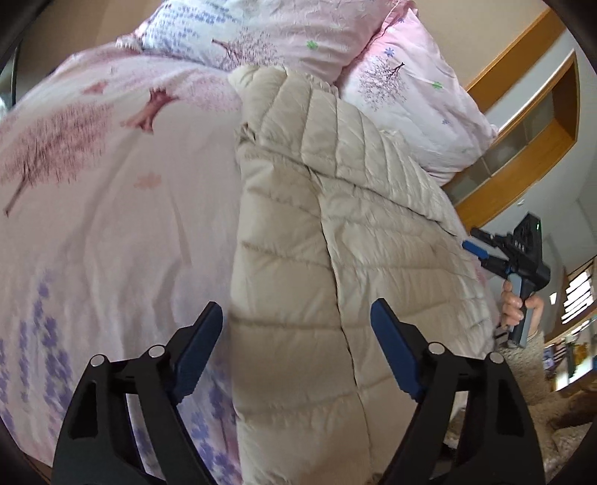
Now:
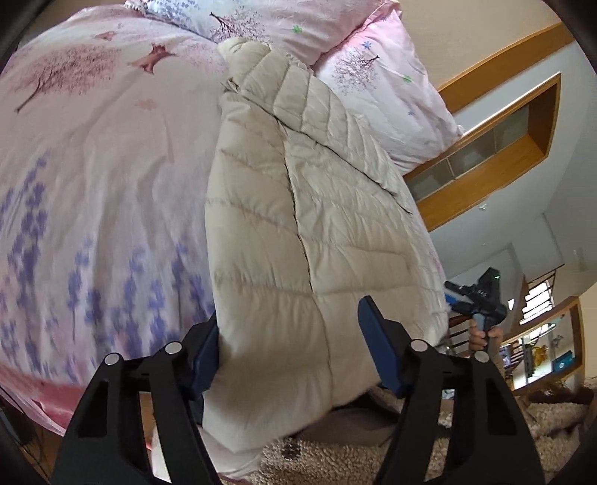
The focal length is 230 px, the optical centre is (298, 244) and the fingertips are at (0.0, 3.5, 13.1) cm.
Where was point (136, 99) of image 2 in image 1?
[135, 176]
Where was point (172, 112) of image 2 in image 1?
[181, 187]
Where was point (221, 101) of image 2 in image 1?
[238, 156]
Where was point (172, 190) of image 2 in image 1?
[194, 304]
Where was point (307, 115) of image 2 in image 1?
[341, 154]
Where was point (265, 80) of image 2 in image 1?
[286, 119]
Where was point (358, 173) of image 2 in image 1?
[402, 211]
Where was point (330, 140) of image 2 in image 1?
[370, 181]
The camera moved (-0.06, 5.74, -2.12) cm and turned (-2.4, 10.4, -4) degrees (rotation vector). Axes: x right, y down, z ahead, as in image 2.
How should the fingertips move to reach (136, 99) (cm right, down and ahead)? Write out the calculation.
In image 1: (135, 176)
Lens distortion: too large to triangulate
Estimated depth ≈ 12.3 cm
Right of the camera ≈ -13.2 cm
Down from the camera ≈ -11.7 cm
From the fingertips = (right, down, depth) − fingertips = (-13.2, -11.7, 12.3) − (0.0, 3.5, 13.1) = (-13.2, -15.2, -0.8) cm
Would closing now pinch that exact spot? no
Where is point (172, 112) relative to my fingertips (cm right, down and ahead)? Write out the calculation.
In image 1: (181, 187)
Lens distortion: too large to triangulate
Estimated depth ≈ 14.8 cm
Right of the camera ≈ -10.5 cm
Down from the camera ≈ -11.0 cm
From the fingertips = (right, down, depth) − fingertips = (-10.5, -11.0, 14.8) − (0.0, 3.5, 13.1) = (-10.5, -14.5, 1.7) cm
Would closing now pinch that exact spot? no
